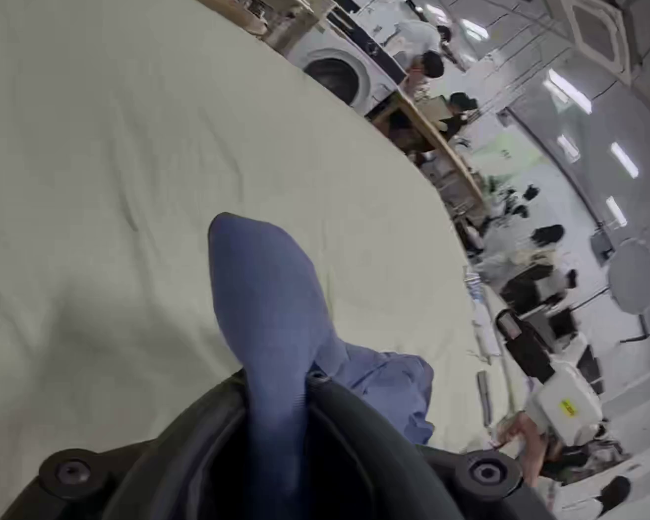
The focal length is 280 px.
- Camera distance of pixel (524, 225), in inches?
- 164 in
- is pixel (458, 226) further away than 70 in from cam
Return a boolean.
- true
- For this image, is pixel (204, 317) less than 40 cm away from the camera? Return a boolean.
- true
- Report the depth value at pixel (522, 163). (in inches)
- 167 in
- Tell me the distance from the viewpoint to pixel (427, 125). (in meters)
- 1.62 m
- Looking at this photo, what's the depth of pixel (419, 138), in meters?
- 2.21 m
